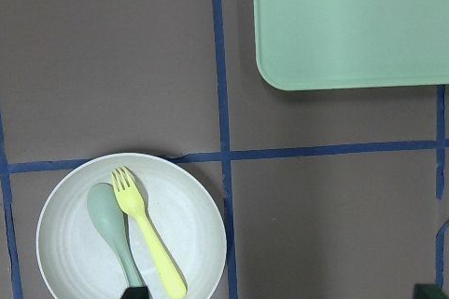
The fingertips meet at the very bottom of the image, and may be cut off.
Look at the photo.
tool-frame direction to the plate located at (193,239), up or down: down
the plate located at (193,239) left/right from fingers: left 7.9 cm
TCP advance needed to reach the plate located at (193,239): 31.4 cm
